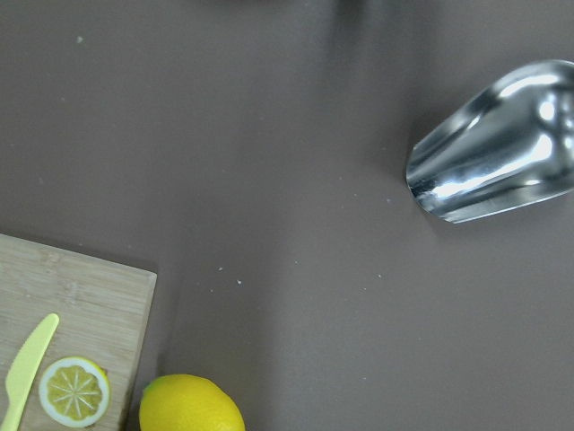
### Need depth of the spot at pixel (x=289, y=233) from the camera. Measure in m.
0.351

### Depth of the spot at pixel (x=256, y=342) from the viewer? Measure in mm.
353

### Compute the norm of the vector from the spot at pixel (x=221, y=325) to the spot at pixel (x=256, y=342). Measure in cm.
3.3

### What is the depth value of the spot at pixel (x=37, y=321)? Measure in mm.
345

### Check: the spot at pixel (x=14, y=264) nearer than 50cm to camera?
yes

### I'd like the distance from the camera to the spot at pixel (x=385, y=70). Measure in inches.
13.6

